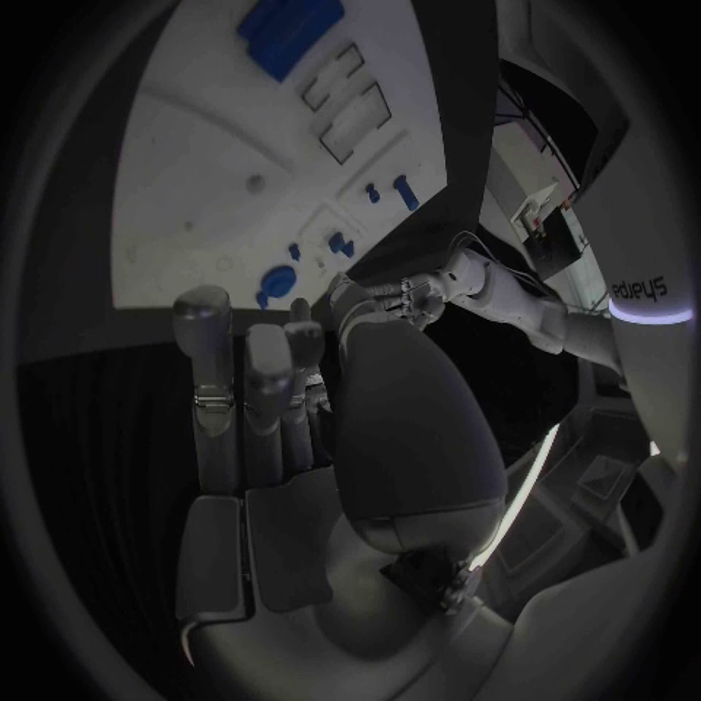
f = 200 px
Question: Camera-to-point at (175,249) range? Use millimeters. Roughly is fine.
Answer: The point at (175,249) sits about 156mm away.

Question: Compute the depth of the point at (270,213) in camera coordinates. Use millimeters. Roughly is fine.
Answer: Approximately 200mm.

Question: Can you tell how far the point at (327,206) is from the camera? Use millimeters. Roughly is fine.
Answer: Its depth is about 232mm.

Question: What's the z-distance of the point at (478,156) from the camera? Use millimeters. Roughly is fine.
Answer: The point at (478,156) sits about 238mm away.

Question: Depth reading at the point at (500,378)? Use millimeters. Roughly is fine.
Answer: Somewhere near 969mm.

